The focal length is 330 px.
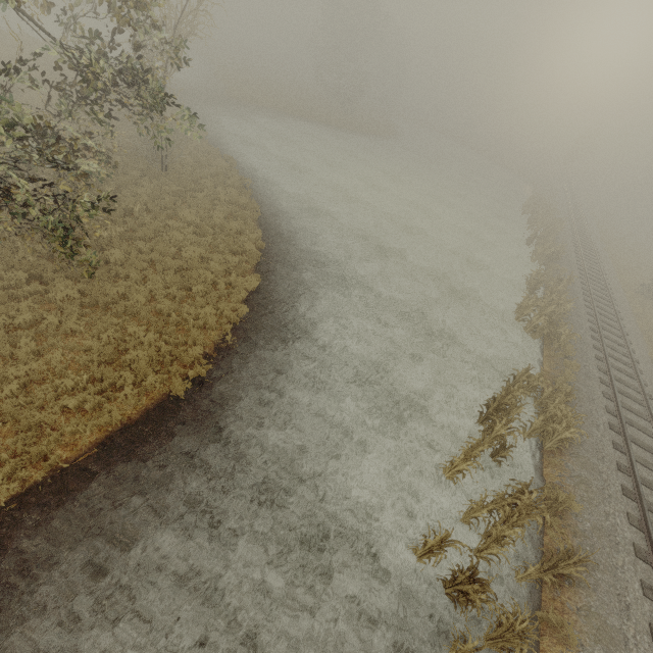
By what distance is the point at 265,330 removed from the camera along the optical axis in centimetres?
1214

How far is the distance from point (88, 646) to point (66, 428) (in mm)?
4174

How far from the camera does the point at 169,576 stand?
658 centimetres

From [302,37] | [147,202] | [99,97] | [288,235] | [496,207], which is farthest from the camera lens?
[302,37]

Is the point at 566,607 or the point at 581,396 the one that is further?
the point at 581,396

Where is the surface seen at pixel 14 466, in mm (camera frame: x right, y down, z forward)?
(-6567, 2956, 6879)

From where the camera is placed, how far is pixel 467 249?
965 inches

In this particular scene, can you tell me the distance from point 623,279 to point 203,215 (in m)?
33.2

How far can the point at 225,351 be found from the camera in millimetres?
10859

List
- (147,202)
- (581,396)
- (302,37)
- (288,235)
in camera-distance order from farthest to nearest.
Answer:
(302,37)
(288,235)
(147,202)
(581,396)

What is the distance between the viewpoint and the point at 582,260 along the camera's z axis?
27250mm

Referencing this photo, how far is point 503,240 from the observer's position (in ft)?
93.4

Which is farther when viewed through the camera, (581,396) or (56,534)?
(581,396)

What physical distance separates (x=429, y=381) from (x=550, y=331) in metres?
10.0

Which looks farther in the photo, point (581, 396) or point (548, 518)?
point (581, 396)

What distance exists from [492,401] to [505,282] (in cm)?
1370

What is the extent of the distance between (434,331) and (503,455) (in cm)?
640

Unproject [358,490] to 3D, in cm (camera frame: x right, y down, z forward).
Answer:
(88, 451, 898)

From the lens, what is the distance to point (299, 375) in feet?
36.6

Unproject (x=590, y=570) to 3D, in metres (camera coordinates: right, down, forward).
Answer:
(6.88, 6.37, 8.52)

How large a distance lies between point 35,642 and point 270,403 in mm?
6285

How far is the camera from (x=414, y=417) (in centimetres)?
1141
